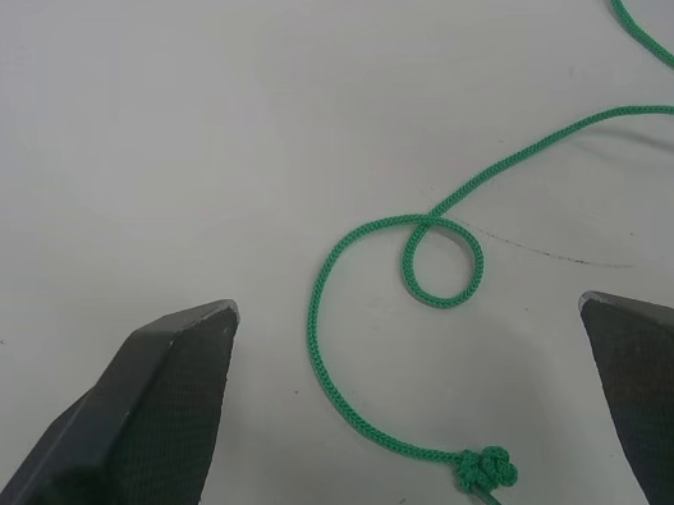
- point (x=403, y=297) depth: 124 millimetres
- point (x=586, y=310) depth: 95 millimetres
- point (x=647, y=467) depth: 74 millimetres
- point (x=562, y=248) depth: 127 millimetres
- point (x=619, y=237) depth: 129 millimetres
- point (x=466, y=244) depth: 130 millimetres
